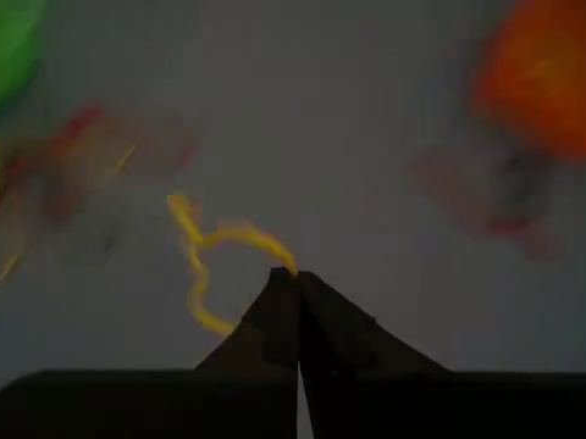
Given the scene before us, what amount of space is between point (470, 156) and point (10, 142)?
1.161 feet

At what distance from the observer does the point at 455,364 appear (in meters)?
0.319

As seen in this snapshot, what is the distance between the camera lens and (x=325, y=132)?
0.313 m

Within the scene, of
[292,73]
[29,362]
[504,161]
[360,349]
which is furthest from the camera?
[504,161]

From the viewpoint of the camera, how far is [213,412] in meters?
0.036

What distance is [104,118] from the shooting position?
261 millimetres

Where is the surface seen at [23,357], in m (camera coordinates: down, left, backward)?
(0.084, 0.163, -0.225)

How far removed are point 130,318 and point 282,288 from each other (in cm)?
19.2

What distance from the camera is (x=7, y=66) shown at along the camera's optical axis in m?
0.222

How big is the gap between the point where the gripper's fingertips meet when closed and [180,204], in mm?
181

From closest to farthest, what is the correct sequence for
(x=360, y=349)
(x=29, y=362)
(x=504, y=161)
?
(x=360, y=349), (x=29, y=362), (x=504, y=161)

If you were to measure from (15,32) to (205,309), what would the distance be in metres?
0.195

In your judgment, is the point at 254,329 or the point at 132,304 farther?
the point at 132,304

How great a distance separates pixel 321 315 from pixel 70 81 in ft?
0.865

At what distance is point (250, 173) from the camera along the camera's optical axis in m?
0.288

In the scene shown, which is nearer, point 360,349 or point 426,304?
point 360,349

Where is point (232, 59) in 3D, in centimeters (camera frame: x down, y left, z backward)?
(-12.2, 4.6, -29.8)

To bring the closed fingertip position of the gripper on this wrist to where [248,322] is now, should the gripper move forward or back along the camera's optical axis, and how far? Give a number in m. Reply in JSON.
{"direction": "back", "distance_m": 0.035}

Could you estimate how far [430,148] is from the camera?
34.2cm

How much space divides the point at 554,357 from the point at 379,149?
23.4cm

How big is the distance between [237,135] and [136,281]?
0.411 ft

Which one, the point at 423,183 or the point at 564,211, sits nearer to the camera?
the point at 423,183

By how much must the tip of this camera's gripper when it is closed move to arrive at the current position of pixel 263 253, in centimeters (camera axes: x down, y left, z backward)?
(0.4, 2.4, -17.3)

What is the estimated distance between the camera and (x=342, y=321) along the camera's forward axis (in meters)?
0.076

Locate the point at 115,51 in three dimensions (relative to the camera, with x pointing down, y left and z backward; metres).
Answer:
(-0.119, 0.126, -0.270)

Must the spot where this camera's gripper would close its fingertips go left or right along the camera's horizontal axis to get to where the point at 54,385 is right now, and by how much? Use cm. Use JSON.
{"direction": "left", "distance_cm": 2.3}

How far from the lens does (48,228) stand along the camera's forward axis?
240 mm
